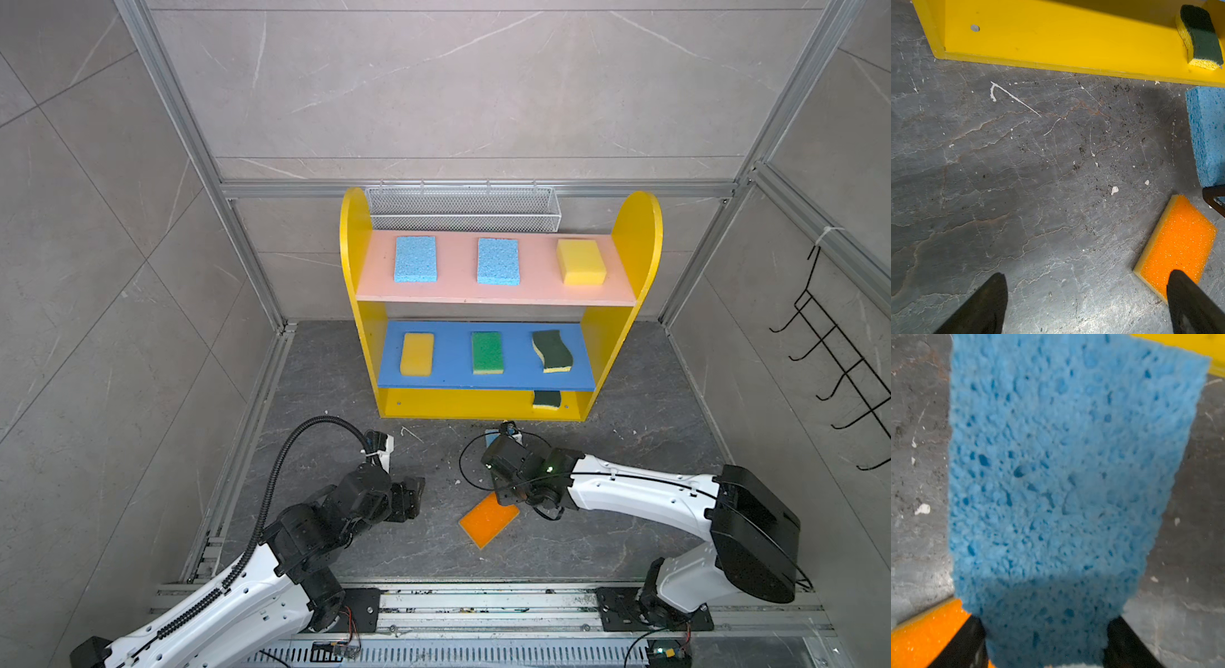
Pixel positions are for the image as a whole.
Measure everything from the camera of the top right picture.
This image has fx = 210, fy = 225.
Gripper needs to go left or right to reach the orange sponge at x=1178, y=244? right
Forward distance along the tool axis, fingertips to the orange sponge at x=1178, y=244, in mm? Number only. 127
